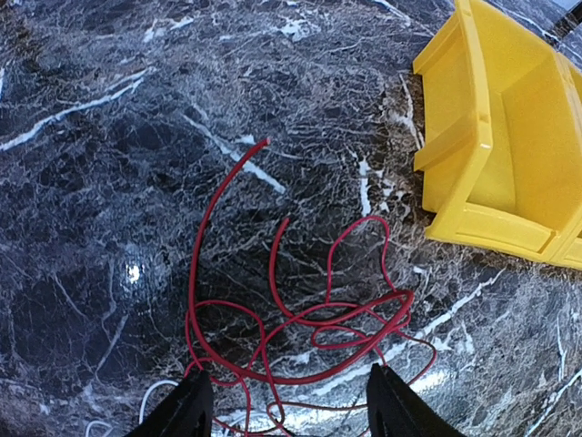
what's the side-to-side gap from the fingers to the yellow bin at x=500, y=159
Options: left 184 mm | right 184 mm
right 184 mm
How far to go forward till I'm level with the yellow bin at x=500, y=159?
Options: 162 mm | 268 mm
162 mm
